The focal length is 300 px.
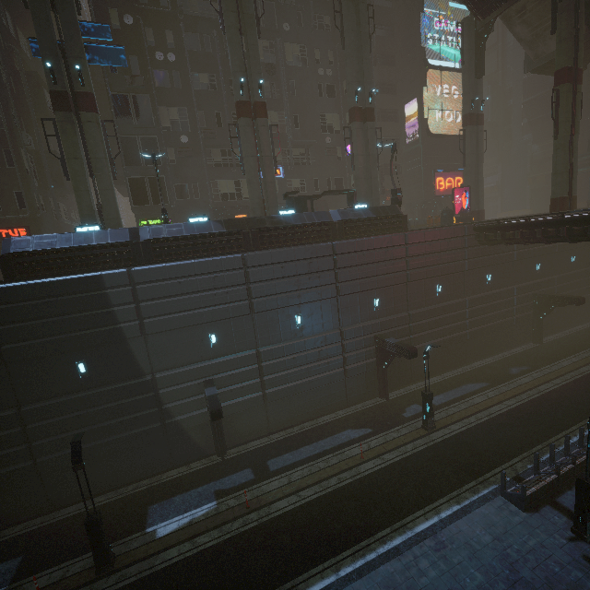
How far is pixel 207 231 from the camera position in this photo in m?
17.1

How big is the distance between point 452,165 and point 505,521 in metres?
35.6

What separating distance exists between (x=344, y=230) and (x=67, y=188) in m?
24.6

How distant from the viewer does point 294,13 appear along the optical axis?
27.5m

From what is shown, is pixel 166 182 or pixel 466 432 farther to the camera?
pixel 166 182

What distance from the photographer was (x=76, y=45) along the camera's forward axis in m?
16.8

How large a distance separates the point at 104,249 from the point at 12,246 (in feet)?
12.5

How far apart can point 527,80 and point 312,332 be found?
190 ft

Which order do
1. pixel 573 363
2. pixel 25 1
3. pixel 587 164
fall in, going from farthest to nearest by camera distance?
pixel 587 164, pixel 573 363, pixel 25 1

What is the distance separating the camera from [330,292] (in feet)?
64.8

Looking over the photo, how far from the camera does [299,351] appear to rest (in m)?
19.4

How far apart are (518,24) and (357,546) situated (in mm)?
40445

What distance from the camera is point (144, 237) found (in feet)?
52.7

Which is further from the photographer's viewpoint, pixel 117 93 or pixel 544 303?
pixel 544 303

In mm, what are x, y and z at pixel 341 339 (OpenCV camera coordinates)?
(3284, 3154, 20812)

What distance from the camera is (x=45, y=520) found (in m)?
14.9

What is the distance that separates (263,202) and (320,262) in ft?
22.9

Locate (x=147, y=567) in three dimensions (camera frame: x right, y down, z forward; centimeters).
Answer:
(-600, 1112, 1204)

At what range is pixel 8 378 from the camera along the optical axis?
46.3 feet

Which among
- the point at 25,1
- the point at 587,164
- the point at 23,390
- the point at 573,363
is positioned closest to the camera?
the point at 23,390

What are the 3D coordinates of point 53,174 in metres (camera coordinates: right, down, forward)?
(-20.46, -10.17, 24.94)

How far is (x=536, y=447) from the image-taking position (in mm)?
15758

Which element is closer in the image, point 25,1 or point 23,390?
point 23,390
